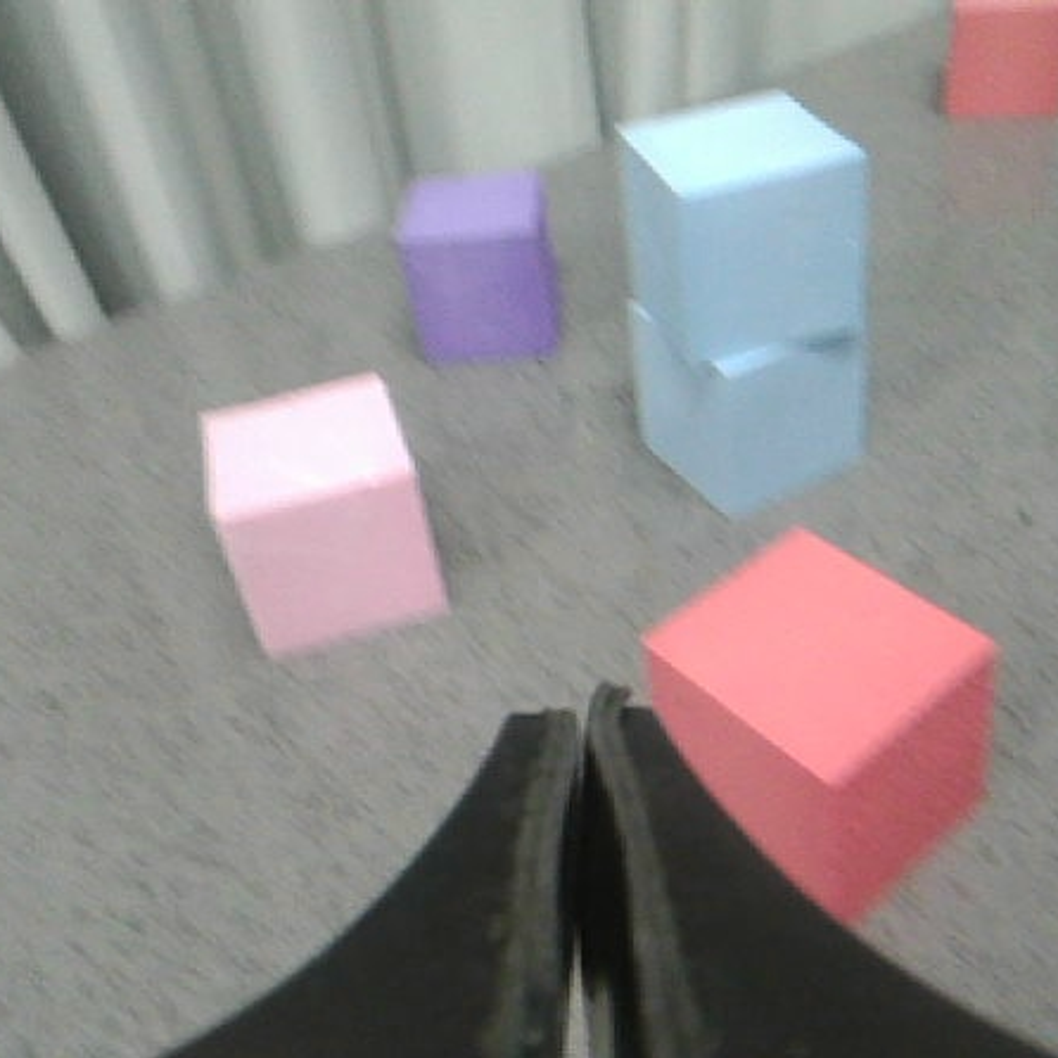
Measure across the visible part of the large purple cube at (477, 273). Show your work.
True size ≈ 8.3 cm
Edge pixels: (467, 176), (487, 358)
Size in the image = √((487 − 467)² + (358 − 176)²) = 183 px
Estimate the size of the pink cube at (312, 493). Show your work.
True size ≈ 8.4 cm
Edge pixels: (288, 394), (348, 634)
Size in the image = √((348 − 288)² + (634 − 394)²) = 247 px
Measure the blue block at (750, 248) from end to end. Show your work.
True size ≈ 8.5 cm
Edge pixels: (737, 98), (759, 341)
Size in the image = √((759 − 737)² + (341 − 98)²) = 244 px
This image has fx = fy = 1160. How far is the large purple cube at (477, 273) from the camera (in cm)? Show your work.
Distance = focal length × true size ÷ size in the image = 1160 × 8.3 ÷ 183 = 52.6 cm
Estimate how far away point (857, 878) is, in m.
0.28
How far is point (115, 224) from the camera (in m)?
0.60
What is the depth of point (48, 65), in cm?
55.3
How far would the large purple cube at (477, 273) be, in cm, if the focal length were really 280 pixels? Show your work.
Distance = focal length × true size ÷ size in the image = 280 × 8.3 ÷ 183 = 12.7 cm
